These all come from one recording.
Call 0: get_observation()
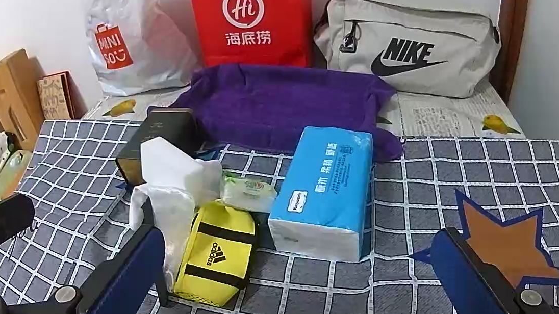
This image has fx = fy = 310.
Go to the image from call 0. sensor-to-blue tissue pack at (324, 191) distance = 0.306 meters
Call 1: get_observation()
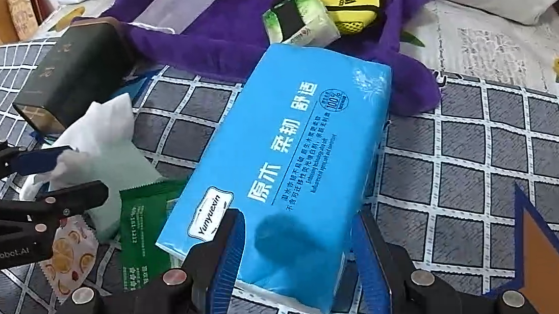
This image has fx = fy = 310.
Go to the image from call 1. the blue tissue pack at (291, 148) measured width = 0.089 meters
